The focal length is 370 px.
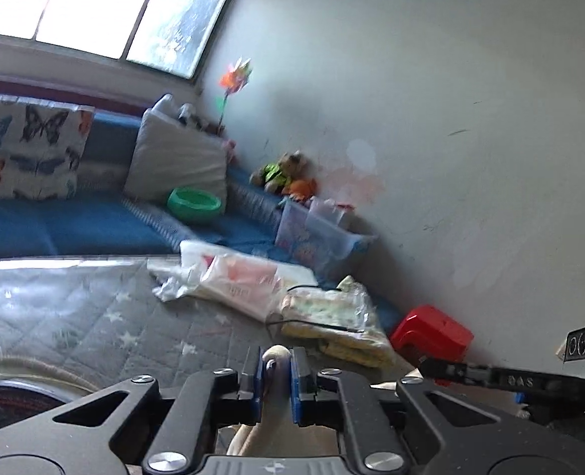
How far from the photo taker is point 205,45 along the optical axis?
2624mm

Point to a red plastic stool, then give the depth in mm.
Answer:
(431, 332), 1307 mm

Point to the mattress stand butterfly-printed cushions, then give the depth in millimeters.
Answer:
[24, 146], 1247 millimeters

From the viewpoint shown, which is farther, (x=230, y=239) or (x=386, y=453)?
(x=230, y=239)

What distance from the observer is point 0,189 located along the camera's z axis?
3.813 feet

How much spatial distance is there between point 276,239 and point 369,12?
1.40 m

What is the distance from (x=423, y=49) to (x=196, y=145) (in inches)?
51.49

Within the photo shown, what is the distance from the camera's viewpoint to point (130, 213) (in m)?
1.56

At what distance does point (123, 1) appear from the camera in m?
2.00

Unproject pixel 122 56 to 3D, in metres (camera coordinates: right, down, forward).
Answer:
(-1.180, -1.310, 2.201)

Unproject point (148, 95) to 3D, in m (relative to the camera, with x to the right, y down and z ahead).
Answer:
(-1.018, -1.039, 2.391)

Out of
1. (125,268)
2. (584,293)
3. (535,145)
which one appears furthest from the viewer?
(535,145)

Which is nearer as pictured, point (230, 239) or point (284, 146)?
point (230, 239)

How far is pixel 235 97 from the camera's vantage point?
2.43m

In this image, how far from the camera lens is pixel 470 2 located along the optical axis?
1439 mm

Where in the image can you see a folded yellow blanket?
(339, 318)

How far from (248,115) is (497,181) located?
1.60 m

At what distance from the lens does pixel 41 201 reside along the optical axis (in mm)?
1297

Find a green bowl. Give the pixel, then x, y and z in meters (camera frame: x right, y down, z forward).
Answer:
(194, 203), at (-0.485, -0.172, 1.806)

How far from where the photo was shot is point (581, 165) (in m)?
1.18

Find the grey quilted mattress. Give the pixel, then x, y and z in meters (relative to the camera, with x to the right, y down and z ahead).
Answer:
(24, 309), at (-0.307, 0.076, 0.337)

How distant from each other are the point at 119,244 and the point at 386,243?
119.7cm
